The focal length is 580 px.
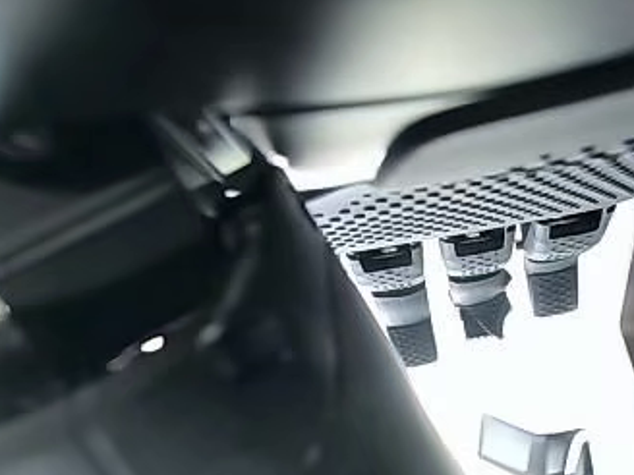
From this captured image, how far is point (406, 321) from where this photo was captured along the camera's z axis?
18.3 centimetres

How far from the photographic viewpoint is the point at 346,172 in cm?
8.1

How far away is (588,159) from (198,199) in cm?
5.7

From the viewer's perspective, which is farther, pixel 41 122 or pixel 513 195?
pixel 513 195

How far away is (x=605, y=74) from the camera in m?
0.062

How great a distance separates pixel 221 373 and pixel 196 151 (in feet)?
0.079

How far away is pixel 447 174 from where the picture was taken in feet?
0.279

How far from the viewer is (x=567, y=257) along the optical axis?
0.158 m

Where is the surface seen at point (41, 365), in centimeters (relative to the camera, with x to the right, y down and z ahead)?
(-2.9, 1.4, 6.7)

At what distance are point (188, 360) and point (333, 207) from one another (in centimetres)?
4.6

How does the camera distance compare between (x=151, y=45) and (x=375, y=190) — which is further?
(x=375, y=190)

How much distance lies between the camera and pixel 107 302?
2.65 inches

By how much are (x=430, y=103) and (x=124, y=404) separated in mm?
45

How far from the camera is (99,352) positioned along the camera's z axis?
0.222 feet

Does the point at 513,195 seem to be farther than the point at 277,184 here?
Yes

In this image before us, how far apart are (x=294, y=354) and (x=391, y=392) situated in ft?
0.047

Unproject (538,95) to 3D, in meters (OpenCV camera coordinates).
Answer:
(0.025, -0.016, 0.065)

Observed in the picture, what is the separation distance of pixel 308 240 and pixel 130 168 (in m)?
0.020

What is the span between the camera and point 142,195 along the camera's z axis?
2.56 inches

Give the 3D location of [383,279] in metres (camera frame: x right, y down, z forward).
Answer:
(0.020, 0.012, 0.170)

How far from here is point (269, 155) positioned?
7.4 centimetres
